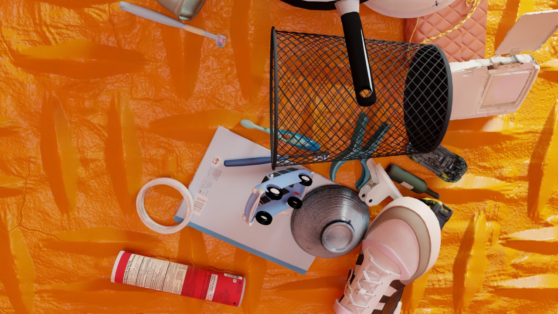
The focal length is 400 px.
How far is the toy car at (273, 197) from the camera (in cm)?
58.9
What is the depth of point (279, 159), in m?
0.625
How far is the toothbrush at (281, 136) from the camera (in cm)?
63.2
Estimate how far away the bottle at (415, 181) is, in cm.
66.1
